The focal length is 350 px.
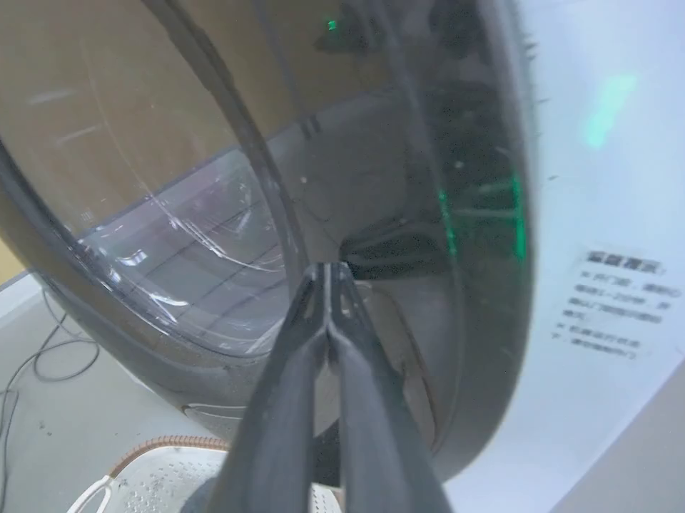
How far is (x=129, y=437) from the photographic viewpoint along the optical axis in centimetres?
58.4

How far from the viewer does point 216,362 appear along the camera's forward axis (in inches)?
11.49

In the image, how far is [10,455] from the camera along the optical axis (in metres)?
0.57

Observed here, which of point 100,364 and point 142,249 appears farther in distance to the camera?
point 100,364

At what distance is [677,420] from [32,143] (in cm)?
87.6

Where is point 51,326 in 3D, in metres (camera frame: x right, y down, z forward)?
(-0.726, 0.176, 0.812)

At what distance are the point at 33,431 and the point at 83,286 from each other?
0.52 meters

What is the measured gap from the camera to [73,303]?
0.34 m

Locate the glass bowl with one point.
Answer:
[173,235]

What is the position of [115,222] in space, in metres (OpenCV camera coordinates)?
(-0.223, -0.033, 0.329)

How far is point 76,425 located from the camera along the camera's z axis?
1.992 feet

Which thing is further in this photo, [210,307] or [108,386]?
[108,386]

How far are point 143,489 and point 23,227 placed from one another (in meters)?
0.35

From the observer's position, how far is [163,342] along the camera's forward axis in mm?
319

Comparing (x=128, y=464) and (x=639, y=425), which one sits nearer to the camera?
(x=128, y=464)

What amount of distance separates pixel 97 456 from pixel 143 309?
435 mm

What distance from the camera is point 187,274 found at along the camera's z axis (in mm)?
337

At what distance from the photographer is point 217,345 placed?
0.977ft
